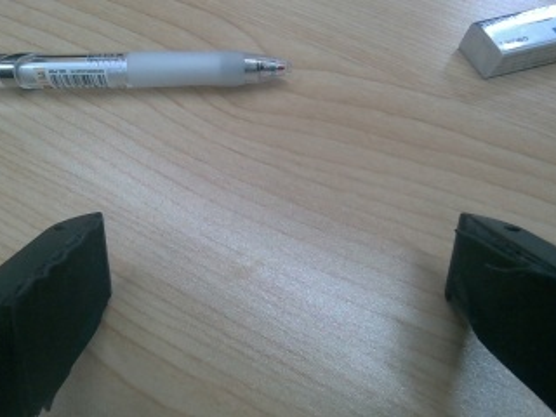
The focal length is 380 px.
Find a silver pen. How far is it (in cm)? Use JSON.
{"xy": [167, 68], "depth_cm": 12.4}
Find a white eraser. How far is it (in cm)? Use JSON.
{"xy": [520, 40], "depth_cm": 12.6}
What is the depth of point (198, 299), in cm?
9.8
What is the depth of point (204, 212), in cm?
10.9
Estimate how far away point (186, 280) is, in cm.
10.0
